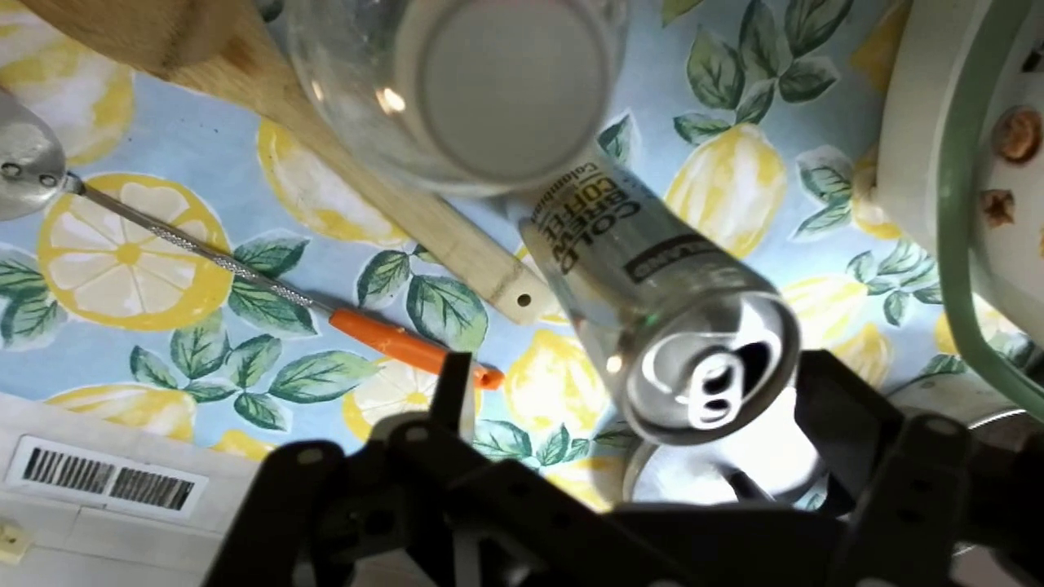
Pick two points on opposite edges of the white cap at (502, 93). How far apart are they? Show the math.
Real span ~ 2.6 cm
Endpoints: (401, 93), (609, 93)
Span in pixels = 609 - 401 = 208 px
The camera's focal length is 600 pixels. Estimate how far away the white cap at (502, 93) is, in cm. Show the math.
Depth = focal length * real span / span in pixels = 600 * 2.6 / 208 = 7.5 cm
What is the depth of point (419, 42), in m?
0.069
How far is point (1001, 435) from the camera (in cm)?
47.0
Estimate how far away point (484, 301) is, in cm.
32.1
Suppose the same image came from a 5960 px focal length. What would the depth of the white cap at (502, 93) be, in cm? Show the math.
Depth = focal length * real span / span in pixels = 5960 * 2.6 / 208 = 74.5 cm
